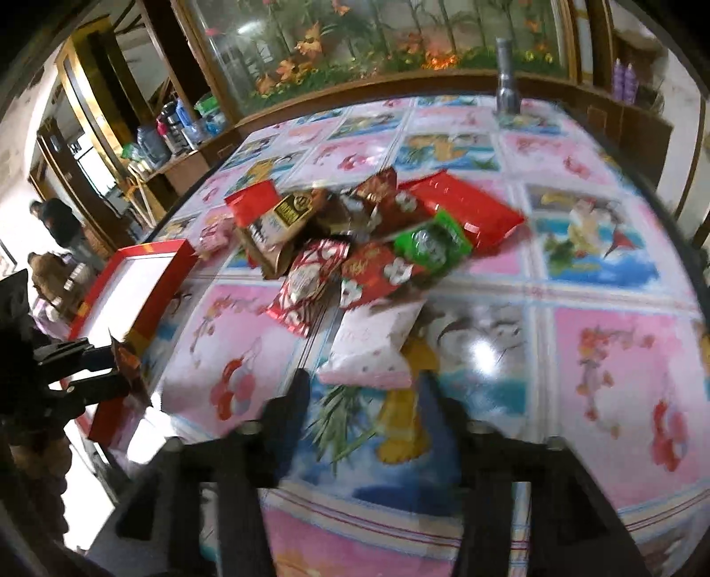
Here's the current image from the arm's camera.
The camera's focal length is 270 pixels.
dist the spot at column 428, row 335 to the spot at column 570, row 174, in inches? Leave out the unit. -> 10.4
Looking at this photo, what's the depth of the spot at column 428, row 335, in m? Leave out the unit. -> 0.159
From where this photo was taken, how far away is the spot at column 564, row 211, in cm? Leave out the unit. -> 18.7
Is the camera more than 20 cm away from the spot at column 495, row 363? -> No
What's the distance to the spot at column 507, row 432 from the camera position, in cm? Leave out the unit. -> 11.3
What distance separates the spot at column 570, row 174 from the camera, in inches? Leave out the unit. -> 8.5
